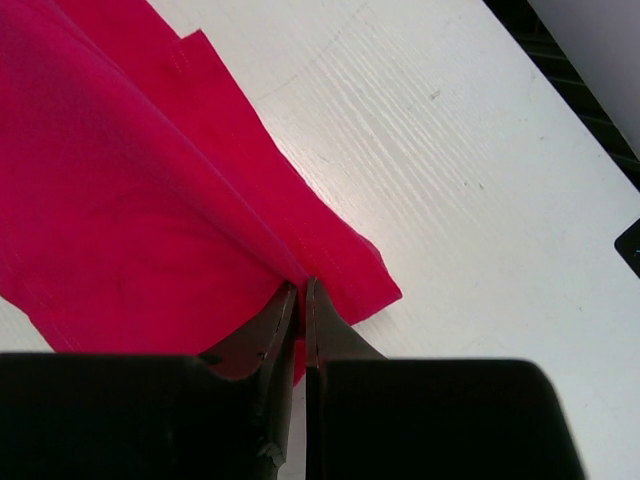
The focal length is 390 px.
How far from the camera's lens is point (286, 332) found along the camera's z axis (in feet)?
0.31

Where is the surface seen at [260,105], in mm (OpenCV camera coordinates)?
(-36, -84, 233)

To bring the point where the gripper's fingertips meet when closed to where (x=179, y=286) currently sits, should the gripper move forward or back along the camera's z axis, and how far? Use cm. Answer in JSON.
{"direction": "forward", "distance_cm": 5.1}

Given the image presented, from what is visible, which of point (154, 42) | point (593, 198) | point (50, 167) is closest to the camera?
point (50, 167)

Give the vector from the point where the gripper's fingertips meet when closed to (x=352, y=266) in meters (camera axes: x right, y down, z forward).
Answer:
(0.023, -0.006, 0.055)

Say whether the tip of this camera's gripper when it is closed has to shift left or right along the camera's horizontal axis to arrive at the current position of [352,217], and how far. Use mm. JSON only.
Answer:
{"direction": "right", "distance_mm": 25}

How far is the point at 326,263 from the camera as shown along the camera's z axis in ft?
0.67

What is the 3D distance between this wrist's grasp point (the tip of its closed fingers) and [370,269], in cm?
6.5

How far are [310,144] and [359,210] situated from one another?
49 mm

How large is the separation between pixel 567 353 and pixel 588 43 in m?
0.20

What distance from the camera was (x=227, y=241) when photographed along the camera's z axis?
0.20m

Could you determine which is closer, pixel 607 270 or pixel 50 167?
pixel 50 167

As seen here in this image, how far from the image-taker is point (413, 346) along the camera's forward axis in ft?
0.74

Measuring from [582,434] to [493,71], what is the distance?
0.23 meters

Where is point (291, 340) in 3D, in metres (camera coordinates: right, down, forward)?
(-0.007, 0.023, 0.096)

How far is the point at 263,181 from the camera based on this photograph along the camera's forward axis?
0.22 metres

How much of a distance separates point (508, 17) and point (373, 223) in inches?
6.89

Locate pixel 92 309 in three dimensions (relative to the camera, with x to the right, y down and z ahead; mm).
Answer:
(-118, 33, 200)

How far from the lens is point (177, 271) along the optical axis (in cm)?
20.0

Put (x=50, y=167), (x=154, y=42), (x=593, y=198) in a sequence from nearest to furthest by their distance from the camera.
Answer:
(x=50, y=167) < (x=154, y=42) < (x=593, y=198)

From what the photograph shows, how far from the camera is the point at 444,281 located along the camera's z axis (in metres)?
0.23

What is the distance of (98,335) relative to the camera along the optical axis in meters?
0.20

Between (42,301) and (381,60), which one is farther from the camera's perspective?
(381,60)

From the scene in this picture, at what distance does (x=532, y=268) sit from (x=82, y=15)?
30.4cm

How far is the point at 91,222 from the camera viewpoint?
0.652 ft

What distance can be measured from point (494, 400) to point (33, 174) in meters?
0.24

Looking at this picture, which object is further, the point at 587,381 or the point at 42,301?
the point at 587,381
